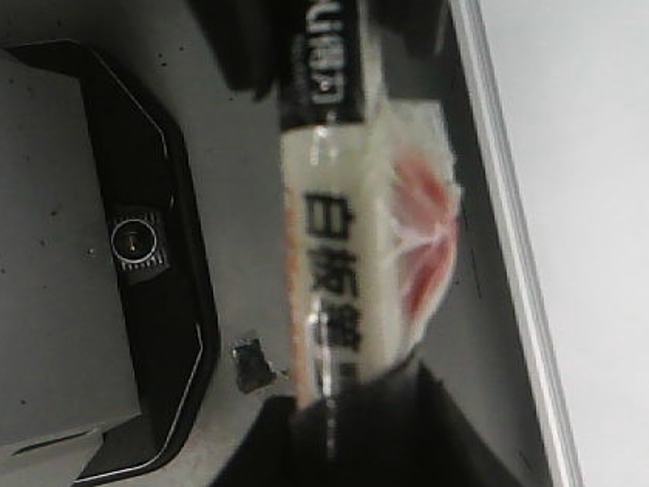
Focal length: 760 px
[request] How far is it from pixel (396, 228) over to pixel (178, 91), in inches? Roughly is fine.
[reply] 40
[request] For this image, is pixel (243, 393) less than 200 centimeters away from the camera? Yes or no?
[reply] Yes.
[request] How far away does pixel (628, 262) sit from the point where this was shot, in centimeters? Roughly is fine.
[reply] 34
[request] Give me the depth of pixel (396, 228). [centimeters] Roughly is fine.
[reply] 11
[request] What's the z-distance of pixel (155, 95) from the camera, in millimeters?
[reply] 1062
